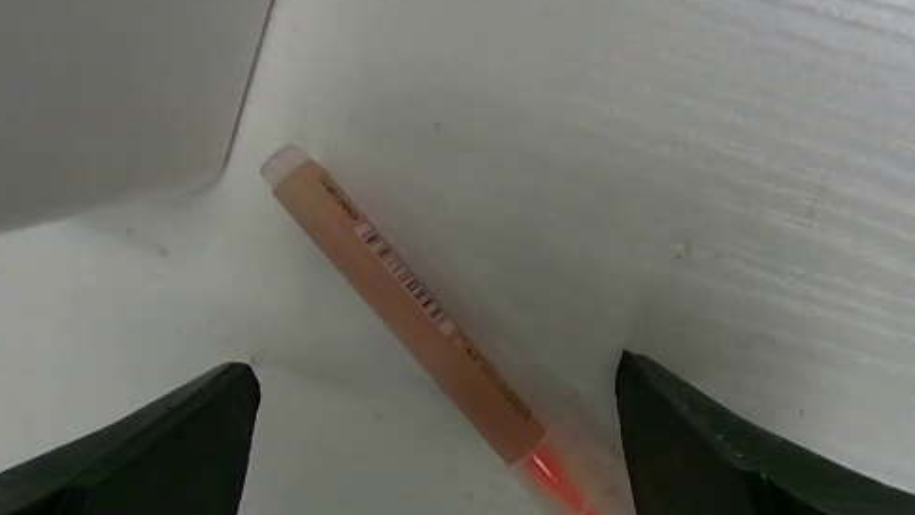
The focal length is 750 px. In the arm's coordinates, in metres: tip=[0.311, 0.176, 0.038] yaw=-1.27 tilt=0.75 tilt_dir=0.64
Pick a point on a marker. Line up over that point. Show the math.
Marker: pixel (561, 466)
Where the gripper would land: (444, 368)
Gap right in the image ≈ 0.024 m
Gap up in the image ≈ -0.021 m
Image right, in the arm's axes = (cos(yaw), sin(yaw)) = (cos(-1.27), sin(-1.27)) = (0.296, -0.955)
Image up, in the arm's axes = (-sin(yaw), cos(yaw)) = (0.955, 0.296)
Move = gap right · image right + gap up · image up = 0.024 · (0.296, -0.955) + (-0.021) · (0.955, 0.296) = (-0.013, -0.029) m
New position = tip + move = (0.311, 0.176) + (-0.013, -0.029) = (0.298, 0.147) m
Length of the move = √((-0.013)² + (-0.029)²) = 0.032 m
Lined up to begin with (within 0.02 m)? 0.032 ≥ 0.02, so no
